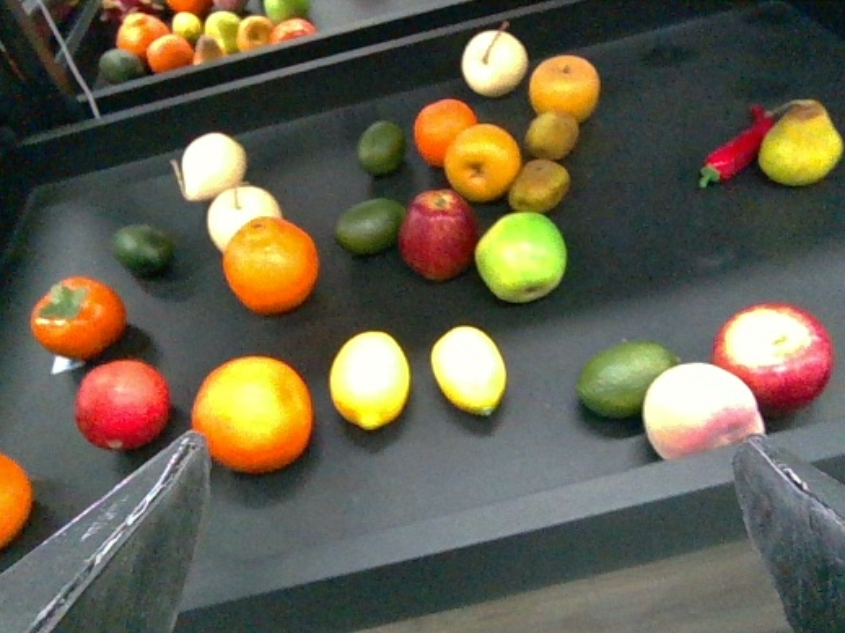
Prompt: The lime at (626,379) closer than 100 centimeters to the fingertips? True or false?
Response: true

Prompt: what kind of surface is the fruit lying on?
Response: a black tray with raised edges

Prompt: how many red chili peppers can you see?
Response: there's one red chili pepper.

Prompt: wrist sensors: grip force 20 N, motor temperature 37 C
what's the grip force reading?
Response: 20 N

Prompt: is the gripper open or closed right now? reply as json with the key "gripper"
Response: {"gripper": "open"}

